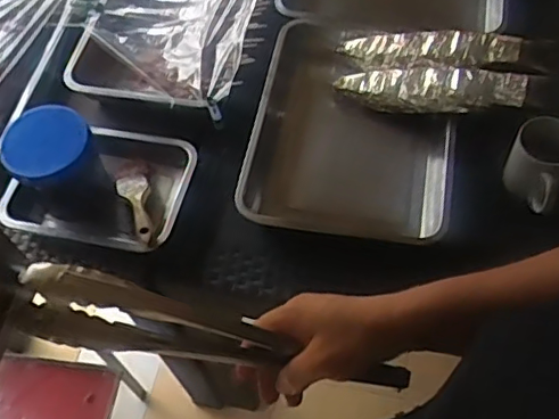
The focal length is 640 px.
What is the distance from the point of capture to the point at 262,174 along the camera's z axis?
1052mm

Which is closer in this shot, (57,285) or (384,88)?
(57,285)

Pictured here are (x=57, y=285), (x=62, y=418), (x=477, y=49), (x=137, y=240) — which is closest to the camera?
(x=57, y=285)

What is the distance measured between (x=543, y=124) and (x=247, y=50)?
17.84 inches

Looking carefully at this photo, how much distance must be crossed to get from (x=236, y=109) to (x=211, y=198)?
142 mm

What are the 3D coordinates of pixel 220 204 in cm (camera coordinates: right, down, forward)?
(-8.7, -0.8, 94.6)

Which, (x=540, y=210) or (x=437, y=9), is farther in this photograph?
(x=437, y=9)

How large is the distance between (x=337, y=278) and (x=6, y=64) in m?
0.627

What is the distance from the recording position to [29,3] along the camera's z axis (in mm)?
1098

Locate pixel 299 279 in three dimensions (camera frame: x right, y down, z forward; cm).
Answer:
(2.8, 9.7, 88.5)

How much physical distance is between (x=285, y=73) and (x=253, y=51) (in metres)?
0.086

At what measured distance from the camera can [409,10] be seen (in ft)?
4.679

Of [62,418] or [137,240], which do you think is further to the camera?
[62,418]

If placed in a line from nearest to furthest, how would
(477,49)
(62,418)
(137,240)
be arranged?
(137,240) < (477,49) < (62,418)

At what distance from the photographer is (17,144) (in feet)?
2.798

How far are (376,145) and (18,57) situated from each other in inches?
23.26

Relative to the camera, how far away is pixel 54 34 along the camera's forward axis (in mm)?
1056

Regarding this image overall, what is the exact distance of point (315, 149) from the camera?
104.7 cm

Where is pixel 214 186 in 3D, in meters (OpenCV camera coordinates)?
(-0.096, -0.035, 0.954)

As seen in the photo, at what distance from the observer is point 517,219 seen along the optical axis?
0.889 metres

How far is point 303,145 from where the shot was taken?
1.053 meters

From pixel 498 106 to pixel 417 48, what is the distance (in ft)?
0.551

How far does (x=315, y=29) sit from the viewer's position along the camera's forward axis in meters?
1.062
